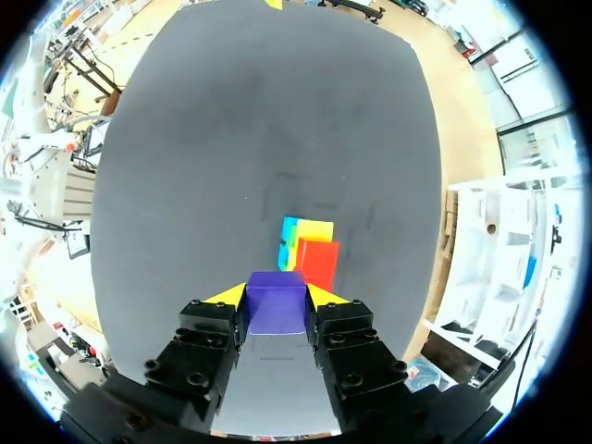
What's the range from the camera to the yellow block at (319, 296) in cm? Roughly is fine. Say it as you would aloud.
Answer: Nine centimetres.
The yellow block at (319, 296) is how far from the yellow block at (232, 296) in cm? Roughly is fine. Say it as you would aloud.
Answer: Four centimetres.
